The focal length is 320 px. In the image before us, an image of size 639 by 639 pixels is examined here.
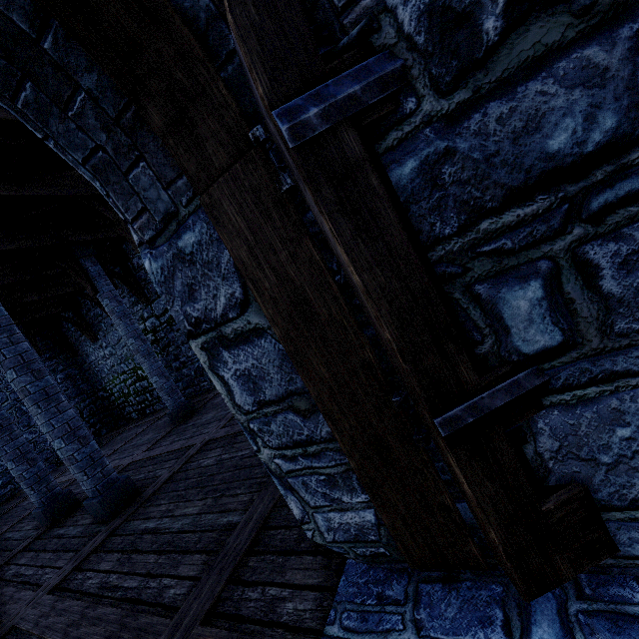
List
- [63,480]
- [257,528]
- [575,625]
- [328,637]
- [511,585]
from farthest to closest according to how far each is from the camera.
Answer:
1. [63,480]
2. [257,528]
3. [328,637]
4. [511,585]
5. [575,625]

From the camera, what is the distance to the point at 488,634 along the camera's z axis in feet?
4.47

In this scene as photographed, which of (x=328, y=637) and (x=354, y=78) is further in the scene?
(x=328, y=637)

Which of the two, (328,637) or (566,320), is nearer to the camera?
(566,320)

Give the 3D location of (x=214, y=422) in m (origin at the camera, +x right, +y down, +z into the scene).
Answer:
(-2.32, 2.28, 7.05)

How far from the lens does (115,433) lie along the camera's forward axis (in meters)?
13.5

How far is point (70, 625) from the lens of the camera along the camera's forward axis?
291cm

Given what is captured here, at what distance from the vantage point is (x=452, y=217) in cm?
111

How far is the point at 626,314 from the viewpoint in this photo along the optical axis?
39.7 inches

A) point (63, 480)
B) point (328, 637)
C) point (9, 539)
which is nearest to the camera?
point (328, 637)

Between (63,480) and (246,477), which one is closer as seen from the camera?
(246,477)

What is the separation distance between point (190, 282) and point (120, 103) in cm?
82

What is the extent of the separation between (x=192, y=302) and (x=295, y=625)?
198cm

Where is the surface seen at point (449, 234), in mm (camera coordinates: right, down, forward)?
(462, -302, 1132)

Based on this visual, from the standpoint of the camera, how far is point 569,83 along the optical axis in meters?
0.89

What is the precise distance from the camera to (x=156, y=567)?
10.2 feet

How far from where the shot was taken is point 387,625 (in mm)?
1588

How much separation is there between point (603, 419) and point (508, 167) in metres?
0.94

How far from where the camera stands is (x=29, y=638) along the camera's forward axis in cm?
311

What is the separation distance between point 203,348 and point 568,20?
1.92 meters

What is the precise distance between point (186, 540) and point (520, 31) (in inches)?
171

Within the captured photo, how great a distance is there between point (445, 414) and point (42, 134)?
2208 millimetres

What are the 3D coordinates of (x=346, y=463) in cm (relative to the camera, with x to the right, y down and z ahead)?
(15, 77, 170)
